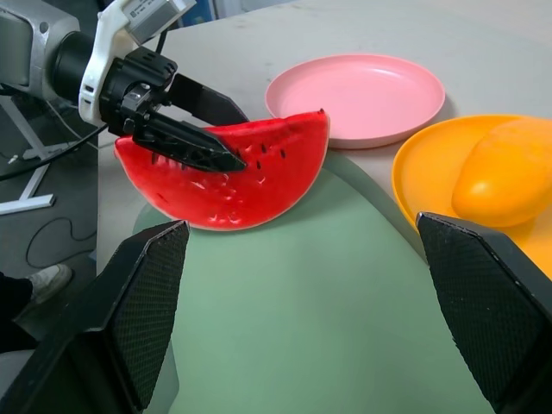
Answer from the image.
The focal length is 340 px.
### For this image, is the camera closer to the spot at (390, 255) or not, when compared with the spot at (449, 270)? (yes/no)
No

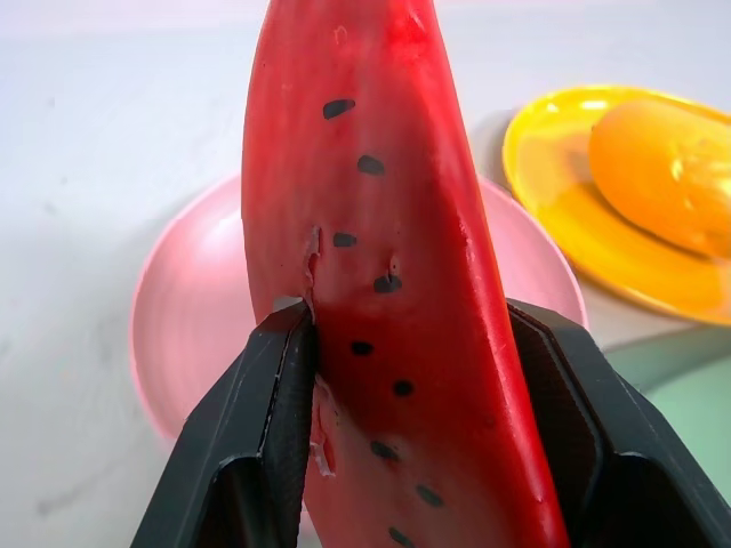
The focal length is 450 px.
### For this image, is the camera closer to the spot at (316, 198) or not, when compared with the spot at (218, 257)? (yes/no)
Yes

